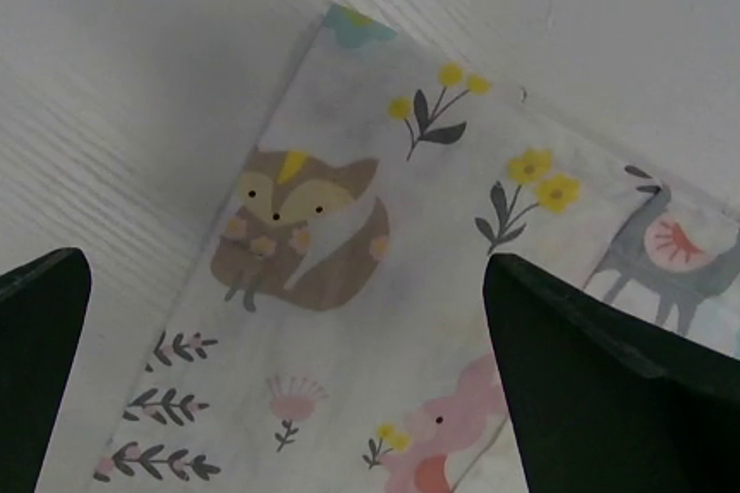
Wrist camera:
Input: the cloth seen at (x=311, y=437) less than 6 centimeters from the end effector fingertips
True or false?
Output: False.
